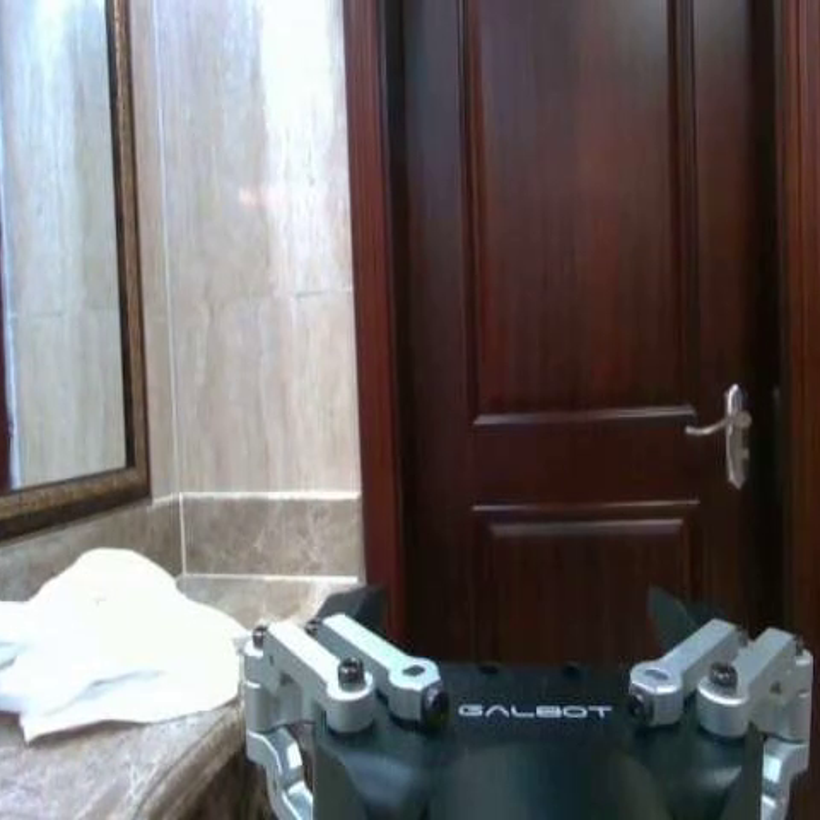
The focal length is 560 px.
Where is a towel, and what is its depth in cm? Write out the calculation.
Position in the image: (89, 643)
Edges: (85, 552), (109, 721)
Span in pixels = √((109 - 85)² + (721 - 552)²) = 171 px
Physical span ≈ 20.2 cm
Depth = focal length · physical span / span in pixels = 560 · 20.2 / 171 = 66.2 cm
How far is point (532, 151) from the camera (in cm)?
111.2
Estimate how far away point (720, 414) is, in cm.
108.3
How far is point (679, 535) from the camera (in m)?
1.104
